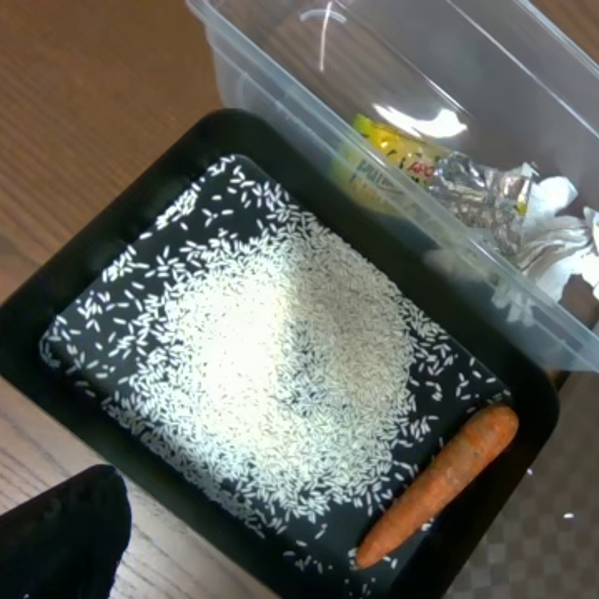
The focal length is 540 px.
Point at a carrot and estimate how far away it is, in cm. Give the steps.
Pixel: (481, 440)
Opposite edges: (358, 563), (512, 409)
Span in pixels = √((512 − 358)² + (563 − 409)²) = 218 px
True span ≈ 12.7 cm
Distance = focal length × true span ÷ span in pixels = 540 × 12.7 ÷ 218 = 31.5 cm
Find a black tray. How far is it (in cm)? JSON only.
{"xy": [230, 132], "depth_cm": 32.0}
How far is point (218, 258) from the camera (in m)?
0.324
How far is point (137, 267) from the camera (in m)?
0.312
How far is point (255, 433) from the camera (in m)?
0.314
